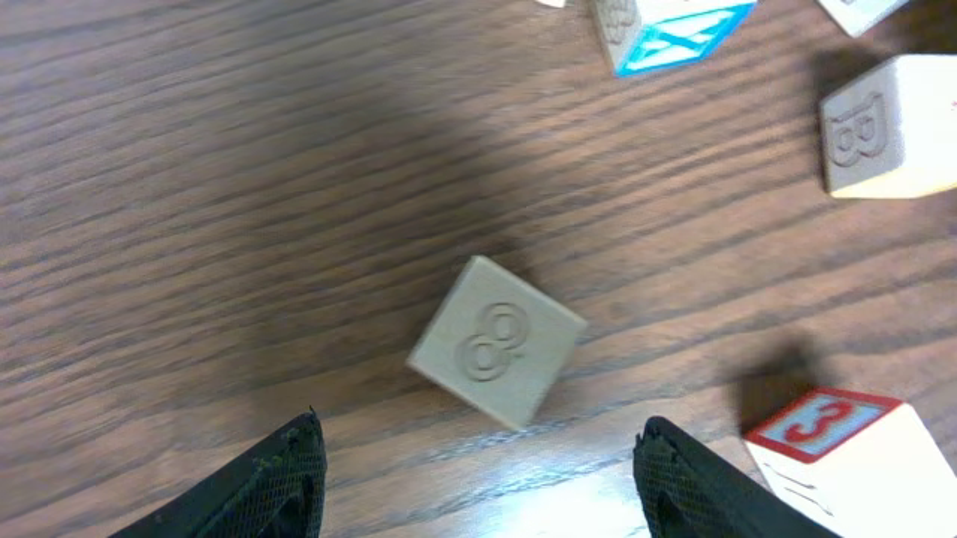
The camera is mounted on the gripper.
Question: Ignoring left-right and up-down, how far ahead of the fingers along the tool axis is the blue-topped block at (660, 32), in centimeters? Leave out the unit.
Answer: 7.5

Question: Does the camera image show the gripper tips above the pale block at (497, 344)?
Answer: no

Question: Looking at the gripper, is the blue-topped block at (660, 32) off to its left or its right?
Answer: right

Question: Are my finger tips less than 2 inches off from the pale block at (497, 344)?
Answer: yes

